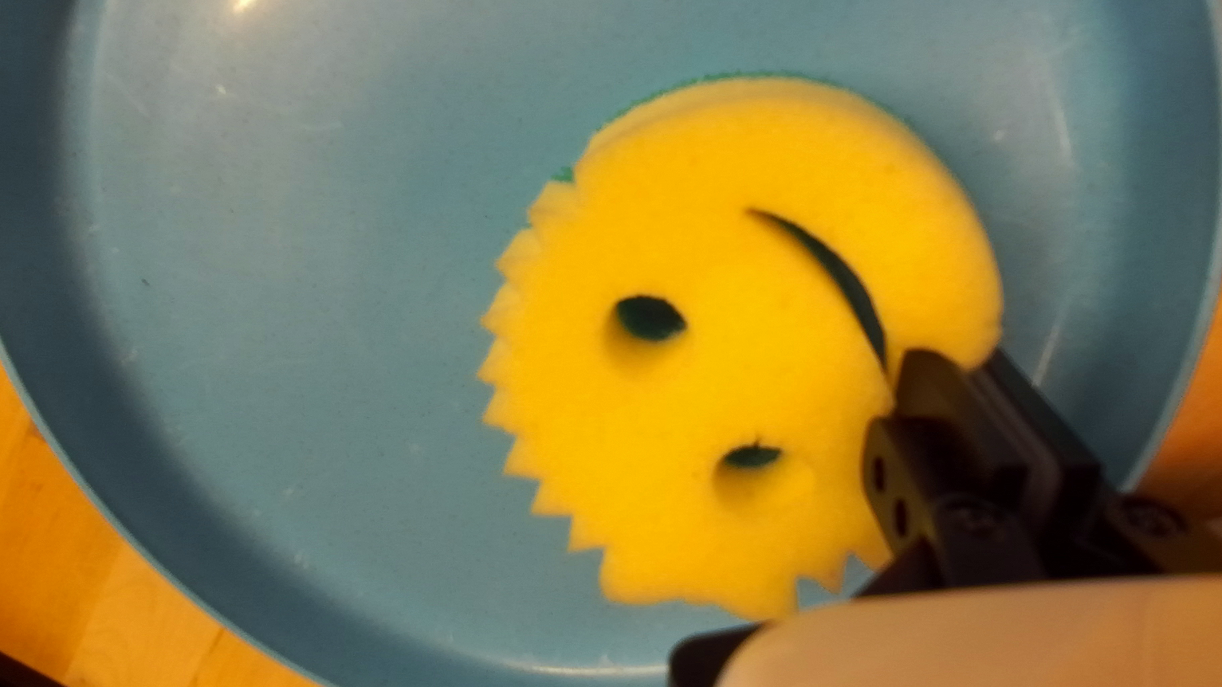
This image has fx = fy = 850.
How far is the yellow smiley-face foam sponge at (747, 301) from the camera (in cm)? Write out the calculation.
Real span ≈ 10.4 cm
Edge pixels: (602, 587), (853, 94)
Span in the image = √((853 − 602)² + (587 − 94)²) = 553 px
Distance from the camera = focal length × real span / span in the image = 850 × 10.4 / 553 = 16.0 cm
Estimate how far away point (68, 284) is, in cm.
19.9
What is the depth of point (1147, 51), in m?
0.147
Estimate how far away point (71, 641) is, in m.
0.271
